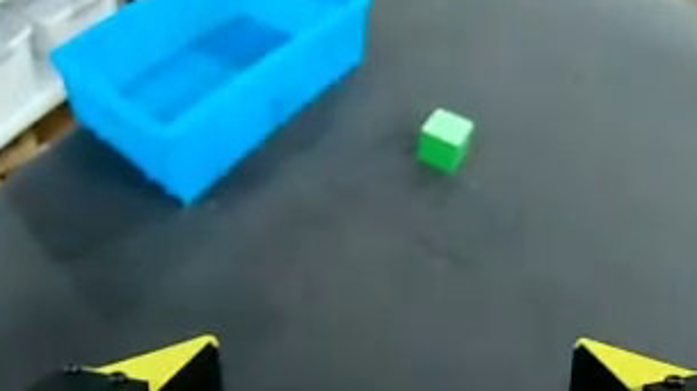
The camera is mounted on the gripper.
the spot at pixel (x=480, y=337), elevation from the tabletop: 0 mm
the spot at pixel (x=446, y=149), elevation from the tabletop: 20 mm
